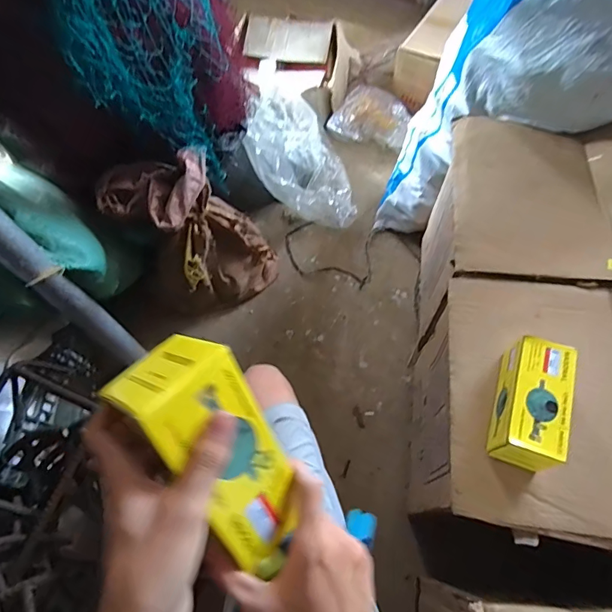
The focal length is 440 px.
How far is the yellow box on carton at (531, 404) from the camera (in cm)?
58.5
